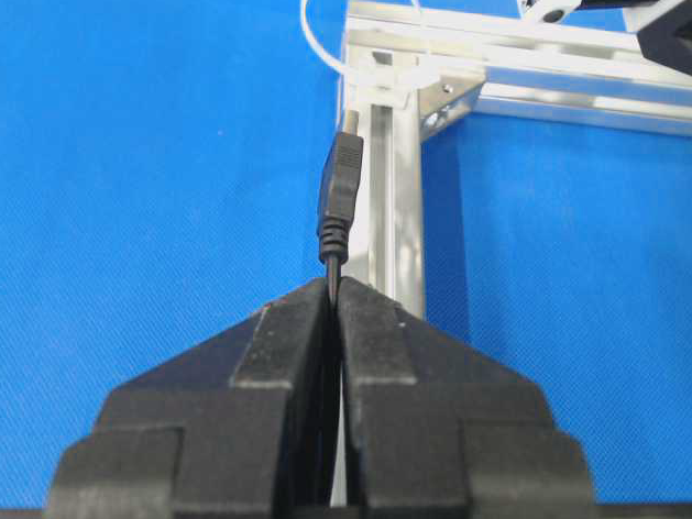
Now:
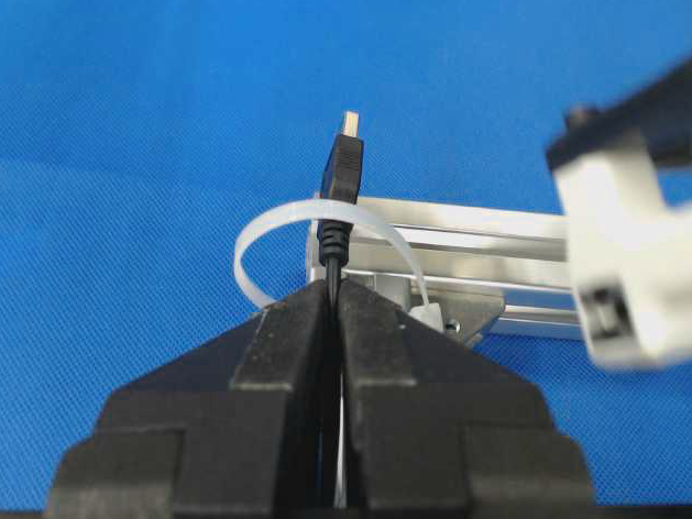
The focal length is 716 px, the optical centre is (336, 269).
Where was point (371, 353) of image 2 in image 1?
on the gripper
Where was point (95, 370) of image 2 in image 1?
[190, 123]
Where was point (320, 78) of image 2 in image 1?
out of view
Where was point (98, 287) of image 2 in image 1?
[188, 73]
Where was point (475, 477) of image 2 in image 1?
on the gripper
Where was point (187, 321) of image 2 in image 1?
[253, 97]
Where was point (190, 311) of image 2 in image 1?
[256, 91]
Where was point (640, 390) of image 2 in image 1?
[585, 155]
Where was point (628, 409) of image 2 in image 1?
[574, 165]
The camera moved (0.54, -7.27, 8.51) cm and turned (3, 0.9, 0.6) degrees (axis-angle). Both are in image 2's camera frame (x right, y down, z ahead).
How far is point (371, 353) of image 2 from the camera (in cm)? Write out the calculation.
Match in image 1: it moves with the camera, so can't triangulate
Estimated depth ≈ 10.7 cm
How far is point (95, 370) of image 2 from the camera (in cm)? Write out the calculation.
Match in image 1: (190, 123)
Lens distortion: small
With the camera's turn undone = (190, 123) rotated by (-3, -0.9, -0.6) degrees = (178, 163)
Parallax in y = 163 − 370 = -207 px
Pixels from centre = 163 − 269 = -106 px
Depth = (focal length × move down − pixels from centre × move ahead) / parallax = (716 × (-7.27) − (-106) × 8.51) / (-207) = (-5205.32 − (-902.06)) / (-207) = -4303.26 / (-207) = 20.8 cm
